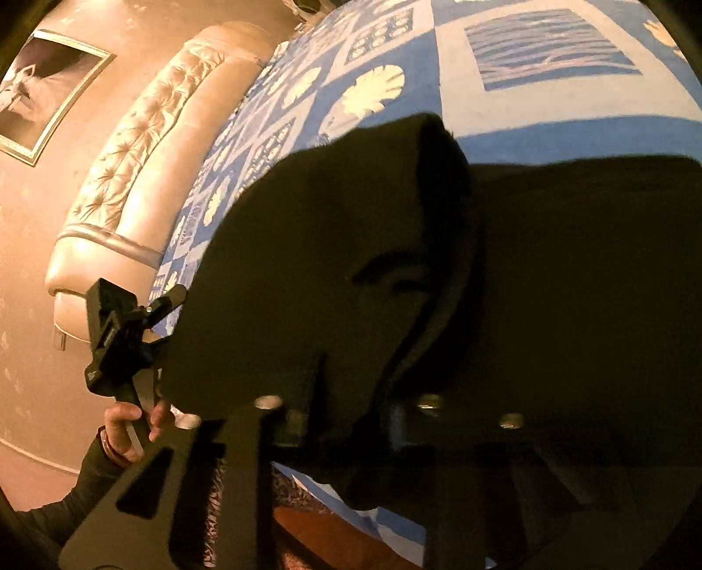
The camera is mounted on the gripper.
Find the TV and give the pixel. TV not visible
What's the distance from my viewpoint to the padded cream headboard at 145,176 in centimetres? About 84.3 cm
